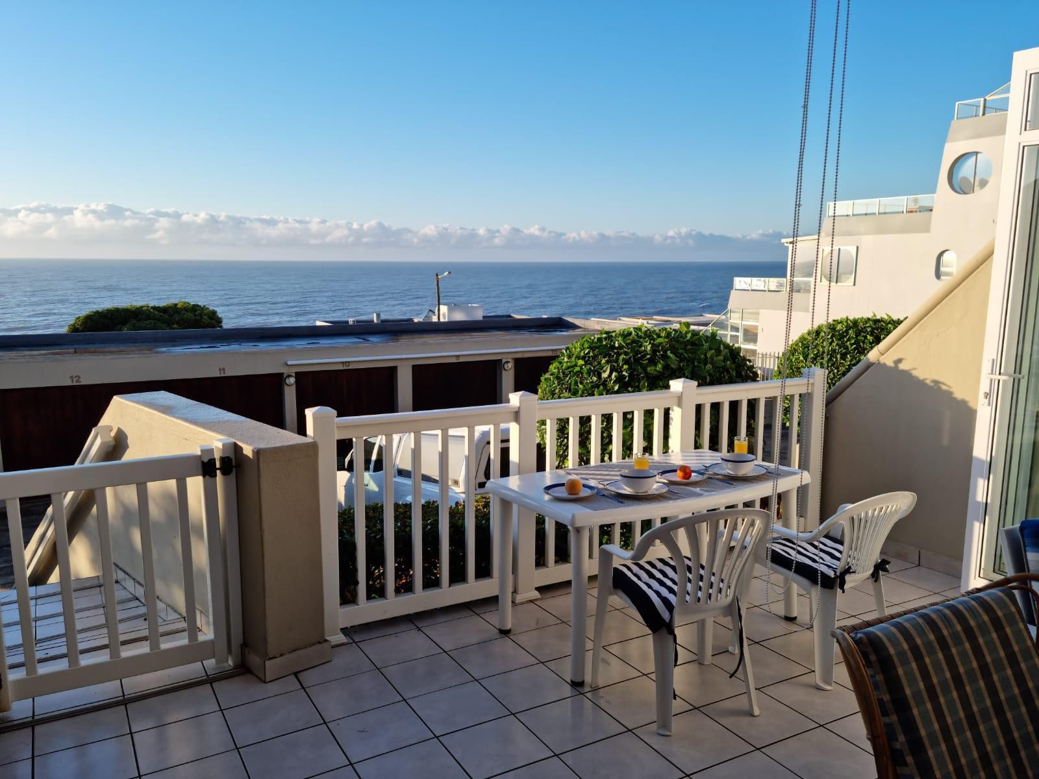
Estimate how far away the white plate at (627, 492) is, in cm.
347.7
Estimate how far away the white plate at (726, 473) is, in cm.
376.3
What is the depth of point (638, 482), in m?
3.41
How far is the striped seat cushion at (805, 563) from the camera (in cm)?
338.7
